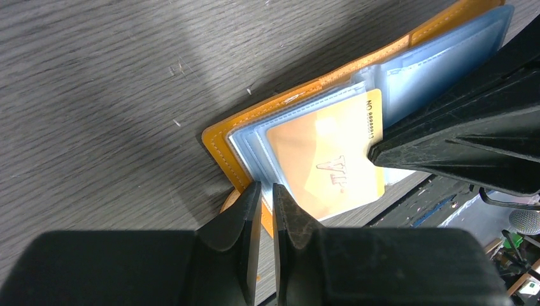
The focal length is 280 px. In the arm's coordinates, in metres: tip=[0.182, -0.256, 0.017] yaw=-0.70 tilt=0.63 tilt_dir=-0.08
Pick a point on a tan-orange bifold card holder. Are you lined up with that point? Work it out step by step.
Tan-orange bifold card holder: pixel (216, 132)
Where the gripper would land, going straight down: (258, 181)
Gap right in the picture ≈ -0.022 m
Gap up in the picture ≈ 0.037 m
Picture right, in the arm's axes = (cos(yaw), sin(yaw)) = (cos(-0.70), sin(-0.70)) = (0.765, -0.644)
Picture up, in the arm's axes = (-sin(yaw), cos(yaw)) = (0.644, 0.765)
Move = gap right × picture right + gap up × picture up = -0.022 × (0.765, -0.644) + 0.037 × (0.644, 0.765) = (0.007, 0.042) m
Target = tip + move = (0.182, -0.256) + (0.007, 0.042) = (0.189, -0.214) m
Length of the move = √(0.007² + 0.042²) = 0.043 m
Lined up (within 0.02 m)? 0.043 ≥ 0.02, so no
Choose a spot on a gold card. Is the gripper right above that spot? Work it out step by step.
Gold card: pixel (321, 143)
Where the gripper would land, going straight down: (258, 181)
Gap right in the picture ≈ 0.025 m
Gap up in the picture ≈ 0.026 m
Picture right, in the arm's axes = (cos(yaw), sin(yaw)) = (cos(-0.70), sin(-0.70)) = (0.765, -0.644)
Picture up, in the arm's axes = (-sin(yaw), cos(yaw)) = (0.644, 0.765)
Move = gap right × picture right + gap up × picture up = 0.025 × (0.765, -0.644) + 0.026 × (0.644, 0.765) = (0.036, 0.004) m
Target = tip + move = (0.182, -0.256) + (0.036, 0.004) = (0.218, -0.252) m
Length of the move = √(0.036² + 0.004²) = 0.036 m
Lined up (within 0.02 m)? 0.036 ≥ 0.02, so no
